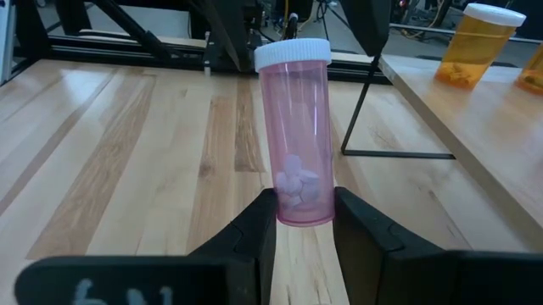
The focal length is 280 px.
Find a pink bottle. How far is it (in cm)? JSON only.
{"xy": [293, 60], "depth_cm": 8.6}
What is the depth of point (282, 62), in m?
0.087
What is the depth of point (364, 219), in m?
0.076
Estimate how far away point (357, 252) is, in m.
0.077
